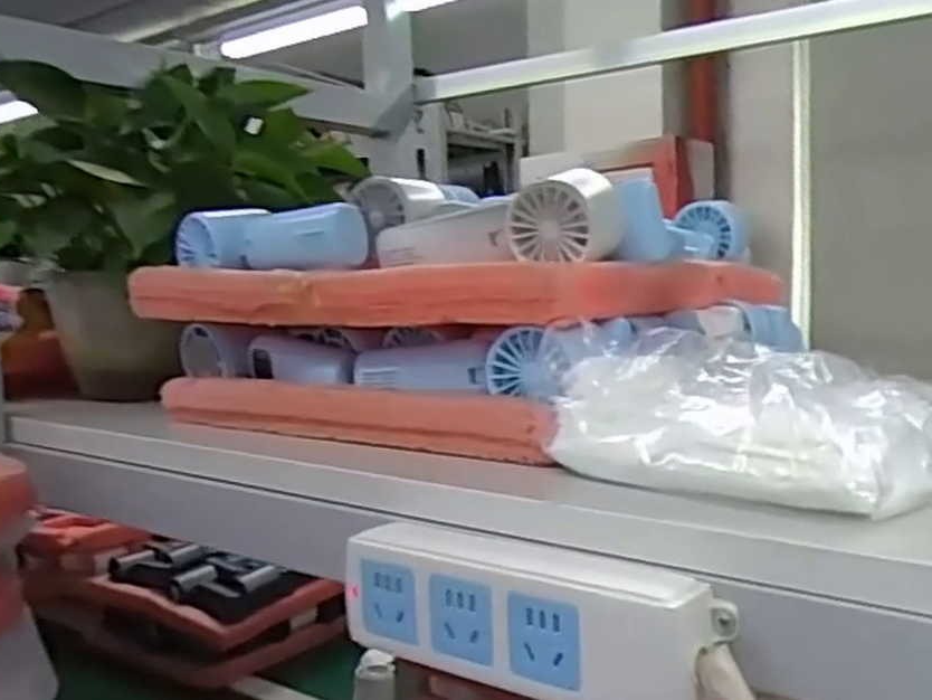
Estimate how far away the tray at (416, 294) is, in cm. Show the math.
Edge pixels: (130, 298), (783, 290)
True size ~ 50.2 cm
Size in the image = sqrt((783 - 130)**2 + (298 - 290)**2) = 653 px
Focal length ~ 880 px
Distance = focal length * true size / size in the image = 880 * 50.2 / 653 = 67.7 cm
